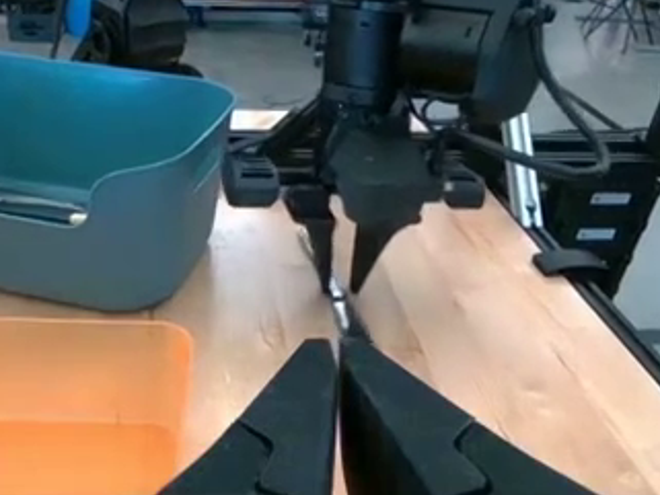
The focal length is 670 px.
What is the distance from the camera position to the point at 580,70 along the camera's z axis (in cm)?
394.8

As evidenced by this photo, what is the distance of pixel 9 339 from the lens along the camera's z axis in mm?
331

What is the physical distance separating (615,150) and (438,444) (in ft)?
2.500

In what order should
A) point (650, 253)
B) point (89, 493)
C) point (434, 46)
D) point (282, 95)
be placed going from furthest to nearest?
point (282, 95)
point (650, 253)
point (434, 46)
point (89, 493)

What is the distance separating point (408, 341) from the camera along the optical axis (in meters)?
0.462

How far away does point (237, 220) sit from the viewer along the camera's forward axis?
576 millimetres

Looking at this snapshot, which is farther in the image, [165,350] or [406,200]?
[406,200]

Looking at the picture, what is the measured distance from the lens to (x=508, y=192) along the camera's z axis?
654mm

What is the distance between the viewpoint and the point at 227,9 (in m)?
4.118

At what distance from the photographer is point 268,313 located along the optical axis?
1.545 feet

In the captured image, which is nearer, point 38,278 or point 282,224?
point 38,278

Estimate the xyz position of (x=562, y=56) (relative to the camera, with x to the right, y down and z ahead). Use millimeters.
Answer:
(1403, -1162, 4182)

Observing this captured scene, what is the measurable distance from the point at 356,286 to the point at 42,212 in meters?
0.254

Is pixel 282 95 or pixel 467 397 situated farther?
pixel 282 95

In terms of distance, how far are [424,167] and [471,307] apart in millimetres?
136

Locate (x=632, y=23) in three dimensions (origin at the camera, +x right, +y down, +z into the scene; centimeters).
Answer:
(197.0, -146.8, 453.5)

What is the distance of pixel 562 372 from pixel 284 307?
0.631 feet

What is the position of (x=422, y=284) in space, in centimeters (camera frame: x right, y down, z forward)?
(7.1, 2.9, 52.5)

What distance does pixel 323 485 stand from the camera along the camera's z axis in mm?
63

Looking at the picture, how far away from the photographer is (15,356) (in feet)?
1.101

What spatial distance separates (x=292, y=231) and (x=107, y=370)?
254mm

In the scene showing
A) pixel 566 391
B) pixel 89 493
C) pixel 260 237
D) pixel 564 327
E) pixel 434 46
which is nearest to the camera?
pixel 89 493

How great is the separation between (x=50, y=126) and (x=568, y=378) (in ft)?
1.425
